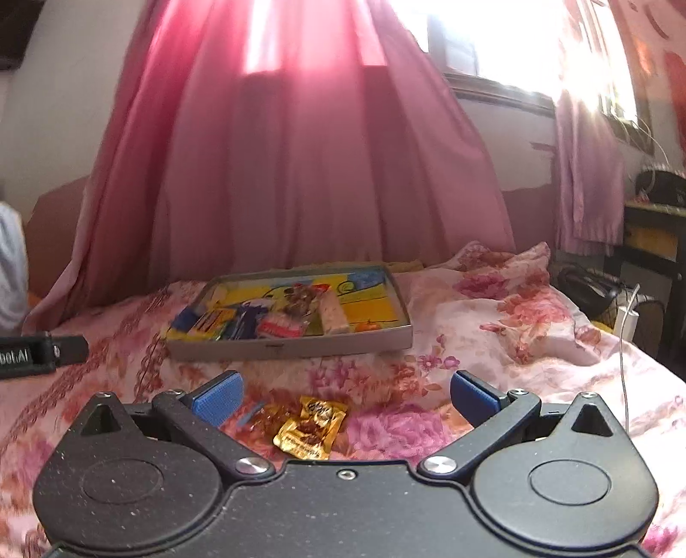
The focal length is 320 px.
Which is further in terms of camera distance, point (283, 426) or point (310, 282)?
point (310, 282)

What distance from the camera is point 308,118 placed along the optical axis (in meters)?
0.659

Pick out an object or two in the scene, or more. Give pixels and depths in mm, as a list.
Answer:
- pink floral bedspread (493, 344): 425 mm
- pale bar (332, 316): 461 mm
- grey tray (292, 346): 411 mm
- pink curtain (300, 172): 712 mm
- small blue wrapper (253, 414): 363 mm
- gold snack packet (311, 427): 348 mm

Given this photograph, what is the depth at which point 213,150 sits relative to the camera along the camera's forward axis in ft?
2.169

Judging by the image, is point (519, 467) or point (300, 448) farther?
point (300, 448)

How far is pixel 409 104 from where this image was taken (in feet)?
1.829

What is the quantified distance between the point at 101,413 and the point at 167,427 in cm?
2.2

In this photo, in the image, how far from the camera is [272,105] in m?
0.684

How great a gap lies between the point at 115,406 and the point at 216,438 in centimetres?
3.6

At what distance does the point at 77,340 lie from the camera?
147 millimetres

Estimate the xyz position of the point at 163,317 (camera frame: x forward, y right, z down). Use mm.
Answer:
(503, -326, 39)

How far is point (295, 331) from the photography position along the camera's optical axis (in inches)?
16.82

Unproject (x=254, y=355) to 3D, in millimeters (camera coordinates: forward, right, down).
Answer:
(416, -125, 81)

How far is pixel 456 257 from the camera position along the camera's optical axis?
60.1cm

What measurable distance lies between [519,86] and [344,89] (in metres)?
0.539

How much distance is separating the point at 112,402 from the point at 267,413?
316 millimetres

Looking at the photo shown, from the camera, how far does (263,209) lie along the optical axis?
764 millimetres

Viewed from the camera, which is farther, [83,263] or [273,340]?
[83,263]
